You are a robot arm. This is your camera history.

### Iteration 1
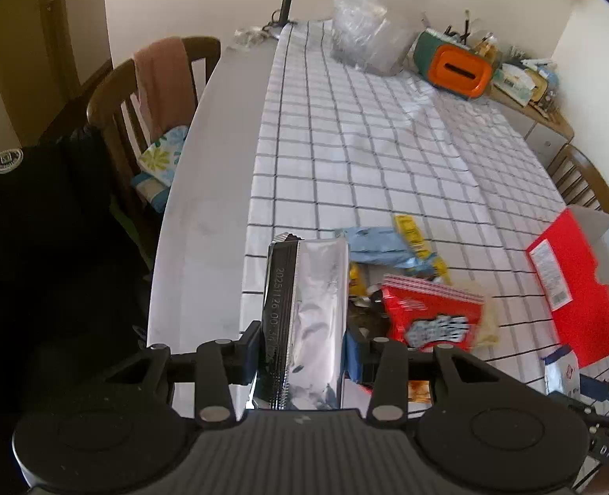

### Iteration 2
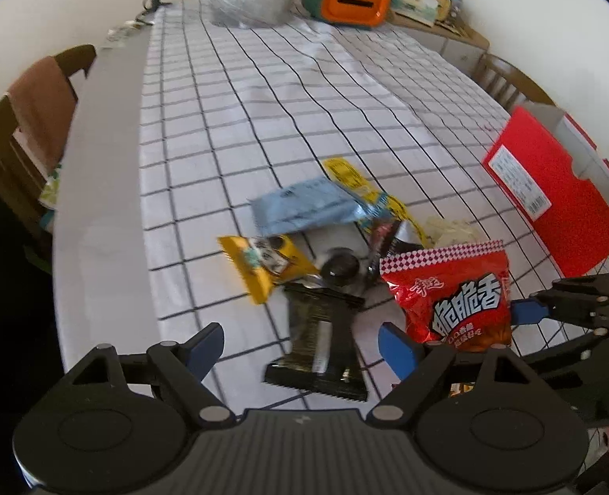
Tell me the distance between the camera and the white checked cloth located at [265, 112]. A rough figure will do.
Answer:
~32 cm.
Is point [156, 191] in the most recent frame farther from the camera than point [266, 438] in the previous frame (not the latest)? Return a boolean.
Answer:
True
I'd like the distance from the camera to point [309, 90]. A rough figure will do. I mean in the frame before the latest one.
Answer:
~50 cm.
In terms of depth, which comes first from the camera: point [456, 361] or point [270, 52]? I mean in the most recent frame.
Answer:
Point [456, 361].
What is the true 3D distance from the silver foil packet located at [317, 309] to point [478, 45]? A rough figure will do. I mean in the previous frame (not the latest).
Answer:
~113 cm.
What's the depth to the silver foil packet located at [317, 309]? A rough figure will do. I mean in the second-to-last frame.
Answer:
~13 cm.
